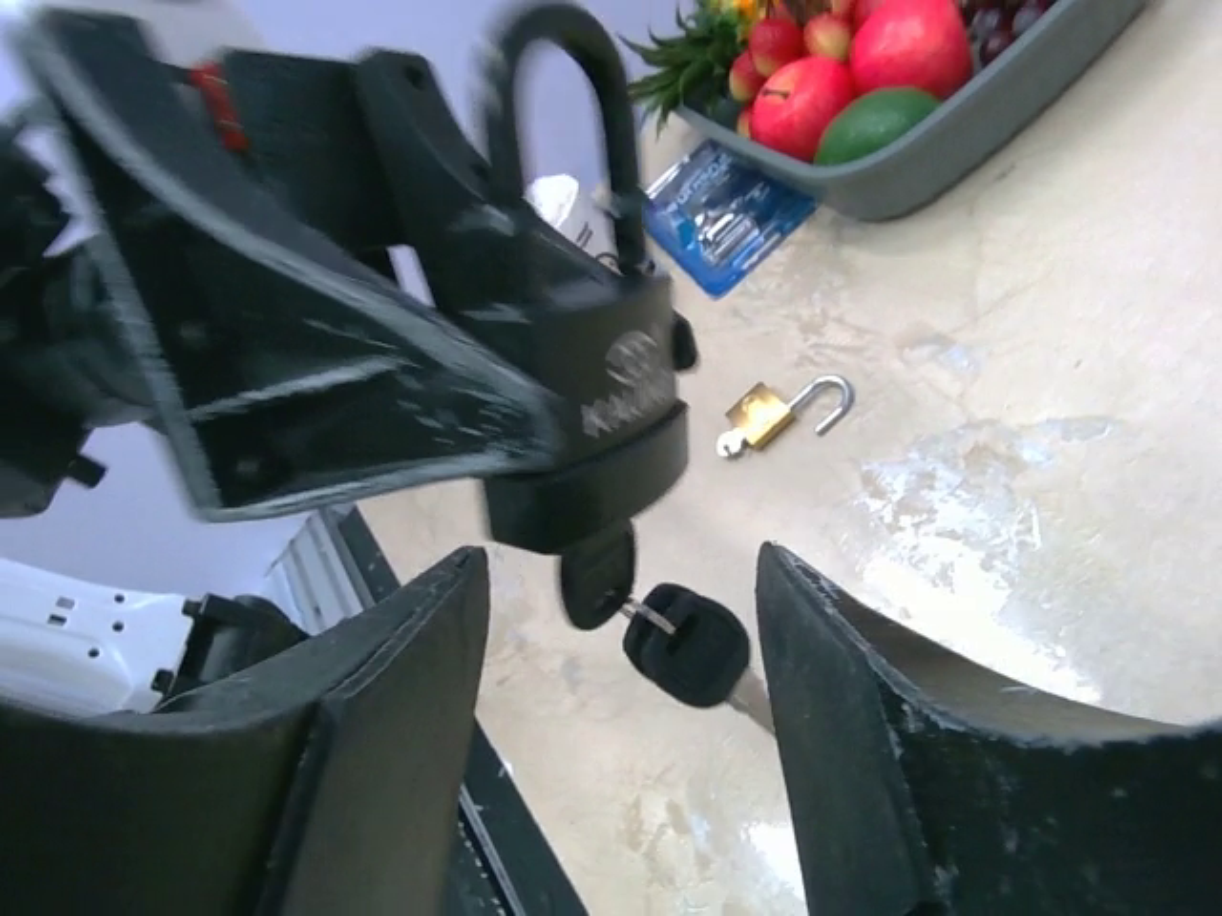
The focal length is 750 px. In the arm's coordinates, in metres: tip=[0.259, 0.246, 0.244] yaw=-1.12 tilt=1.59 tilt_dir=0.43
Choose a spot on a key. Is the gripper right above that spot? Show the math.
Key: pixel (600, 563)
Where the gripper would land: (993, 828)
Gap right in the image: about -0.014 m
Gap up in the image: about 0.011 m
Image right, in the arm's axes = (cos(yaw), sin(yaw)) = (cos(-1.12), sin(-1.12)) = (0.436, -0.900)
Image up, in the arm's axes = (-sin(yaw), cos(yaw)) = (0.900, 0.436)
Move = gap right * image right + gap up * image up = -0.014 * (0.436, -0.900) + 0.011 * (0.900, 0.436) = (0.004, 0.017) m
Goal = tip + move = (0.259, 0.246) + (0.004, 0.017) = (0.263, 0.263) m
Length of the move = sqrt(0.004^2 + 0.017^2) = 0.017 m
Lined up (within 0.02 m)? 0.017 < 0.02, so yes
